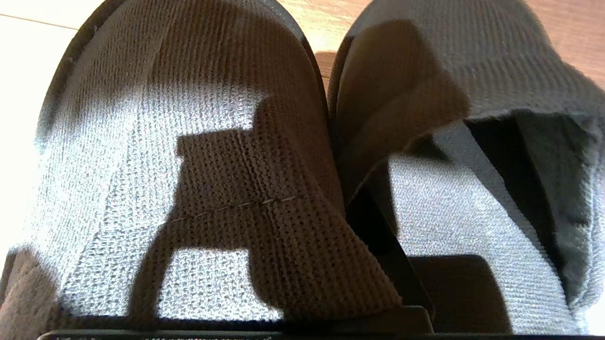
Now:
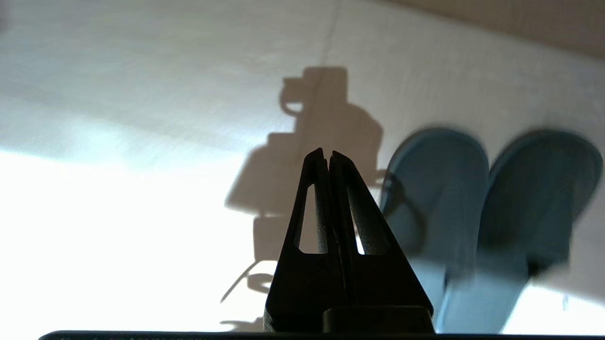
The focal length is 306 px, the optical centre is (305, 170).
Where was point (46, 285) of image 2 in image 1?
out of view
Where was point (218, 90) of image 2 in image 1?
out of view
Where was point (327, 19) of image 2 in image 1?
out of view
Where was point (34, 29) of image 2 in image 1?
out of view
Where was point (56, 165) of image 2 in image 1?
out of view
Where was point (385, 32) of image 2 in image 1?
out of view
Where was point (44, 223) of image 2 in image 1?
out of view
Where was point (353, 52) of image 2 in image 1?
out of view
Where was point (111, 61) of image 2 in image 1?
out of view
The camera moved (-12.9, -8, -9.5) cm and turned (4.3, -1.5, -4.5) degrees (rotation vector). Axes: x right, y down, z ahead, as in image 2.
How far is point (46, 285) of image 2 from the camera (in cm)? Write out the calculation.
In image 1: out of view, so can't triangulate
Depth ≈ 35.9 cm
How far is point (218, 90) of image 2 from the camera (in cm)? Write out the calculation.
In image 1: out of view, so can't triangulate
Depth ≈ 34.1 cm
